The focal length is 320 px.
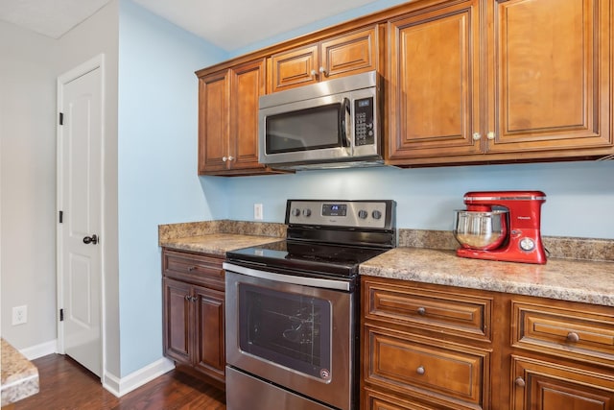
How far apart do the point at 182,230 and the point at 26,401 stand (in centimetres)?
133

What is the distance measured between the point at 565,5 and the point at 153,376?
2975mm

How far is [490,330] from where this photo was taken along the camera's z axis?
116cm

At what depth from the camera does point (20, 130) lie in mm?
2312

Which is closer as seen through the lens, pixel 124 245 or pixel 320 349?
pixel 320 349

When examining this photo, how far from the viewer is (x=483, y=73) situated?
1.41 metres

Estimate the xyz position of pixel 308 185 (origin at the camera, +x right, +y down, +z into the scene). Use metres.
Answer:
(0.01, -0.14, 2.29)

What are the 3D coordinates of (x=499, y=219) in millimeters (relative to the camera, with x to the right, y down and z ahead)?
(896, 67, 1468)

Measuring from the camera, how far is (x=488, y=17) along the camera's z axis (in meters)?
1.40

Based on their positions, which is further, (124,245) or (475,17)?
(124,245)

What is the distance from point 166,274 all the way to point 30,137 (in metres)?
1.49

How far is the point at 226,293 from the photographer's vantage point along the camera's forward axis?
1.76 meters

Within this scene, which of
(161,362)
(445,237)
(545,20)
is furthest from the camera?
(161,362)

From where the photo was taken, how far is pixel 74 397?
1.93 metres

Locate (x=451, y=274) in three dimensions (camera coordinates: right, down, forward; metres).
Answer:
(0.56, 0.27, 1.22)

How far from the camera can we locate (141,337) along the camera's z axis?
2057 mm

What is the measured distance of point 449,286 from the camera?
1.22 metres

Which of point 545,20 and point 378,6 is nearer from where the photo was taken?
point 545,20

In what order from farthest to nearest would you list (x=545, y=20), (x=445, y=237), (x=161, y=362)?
(x=161, y=362) → (x=445, y=237) → (x=545, y=20)

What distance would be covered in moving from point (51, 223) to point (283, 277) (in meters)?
2.13

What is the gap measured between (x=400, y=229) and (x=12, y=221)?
8.98 ft

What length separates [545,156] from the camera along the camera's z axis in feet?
4.36

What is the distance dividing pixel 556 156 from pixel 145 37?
241 centimetres
